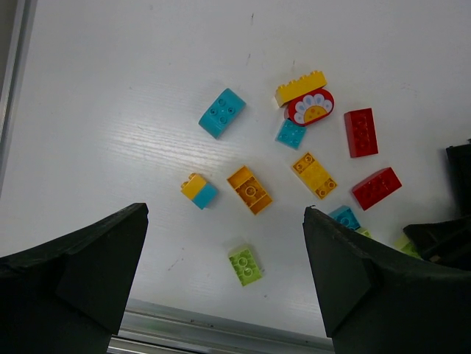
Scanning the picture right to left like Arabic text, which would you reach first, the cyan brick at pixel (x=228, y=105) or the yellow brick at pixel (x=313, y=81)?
the yellow brick

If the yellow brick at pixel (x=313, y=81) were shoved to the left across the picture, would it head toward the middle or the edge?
the middle

